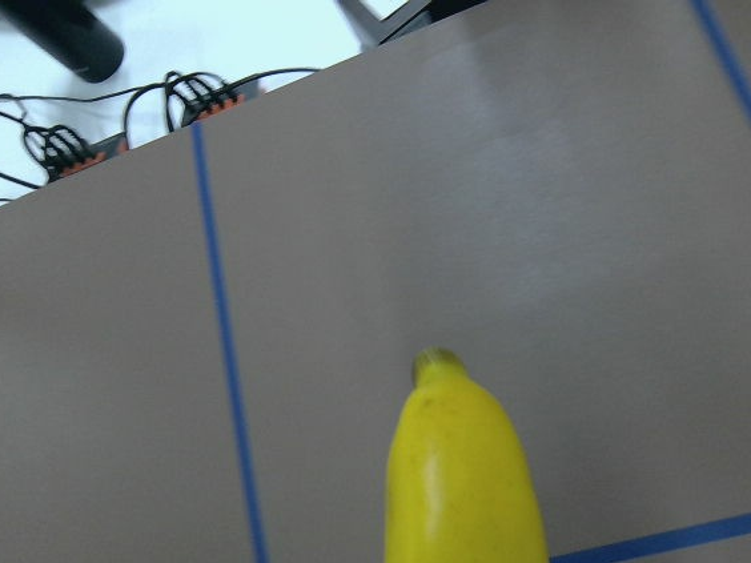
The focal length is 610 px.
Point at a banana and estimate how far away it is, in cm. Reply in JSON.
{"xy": [468, 555], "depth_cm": 11.6}
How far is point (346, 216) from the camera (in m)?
0.46
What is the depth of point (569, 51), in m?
0.44
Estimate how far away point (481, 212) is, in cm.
42.9
